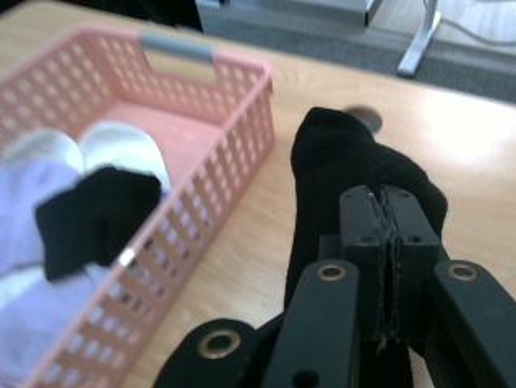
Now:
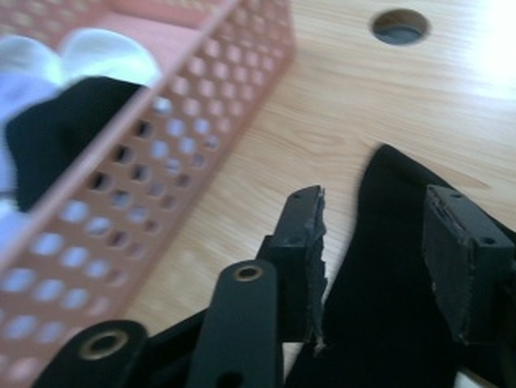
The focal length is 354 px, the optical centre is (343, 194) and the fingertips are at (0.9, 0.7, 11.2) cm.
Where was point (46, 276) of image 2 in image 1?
[92, 338]
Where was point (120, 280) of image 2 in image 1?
[135, 337]
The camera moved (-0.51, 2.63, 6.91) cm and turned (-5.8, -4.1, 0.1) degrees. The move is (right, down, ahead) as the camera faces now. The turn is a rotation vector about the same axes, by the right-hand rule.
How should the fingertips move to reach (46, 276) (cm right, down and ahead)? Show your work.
In image 1: (92, 338)
Lens distortion: small
Without the rotation = (92, 338) rotated by (5.8, 4.1, -0.1) degrees = (136, 293)
Disparity in x = 136 - 46 = 90 px
Pixels from centre = 136 - 343 = -207 px
Depth = (focal length * move right - pixels from centre * move ahead) / disparity = (354 * (-0.51) - (-207) * 6.91) / 90 = (-180.54 - (-1430.37)) / 90 = 1249.83 / 90 = 13.9 cm
Right of the camera ~ -11.8 cm
Down from the camera ~ 3.3 cm
Offset = (right, down, depth) - fingertips = (-11.8, 3.3, 13.9) - (0.9, 0.7, 11.2) = (-12.7, 2.6, 2.7) cm
Is that point where the fingertips would close? no
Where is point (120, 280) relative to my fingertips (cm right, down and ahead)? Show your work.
In image 1: (135, 337)
Lens distortion: small
Without the rotation = (135, 337) rotated by (5.8, 4.1, -0.1) degrees = (174, 293)
Disparity in x = 174 - 120 = 54 px
Pixels from centre = 174 - 343 = -169 px
Depth = (focal length * move right - pixels from centre * move ahead) / disparity = (354 * (-0.51) - (-169) * 6.91) / 54 = (-180.54 - (-1167.79)) / 54 = 987.25 / 54 = 18.3 cm
Right of the camera = (x - centre x) * depth / focal length = (120 - 343) * 18.3 / 354 = -11.5 cm
Down from the camera = (y - centre y) * depth / focal length = (280 - 194) * 18.3 / 354 = 4.4 cm
Offset = (right, down, depth) - fingertips = (-11.5, 4.4, 18.3) - (0.9, 0.7, 11.2) = (-12.4, 3.7, 7.1) cm
Is that point where the fingertips would close? no
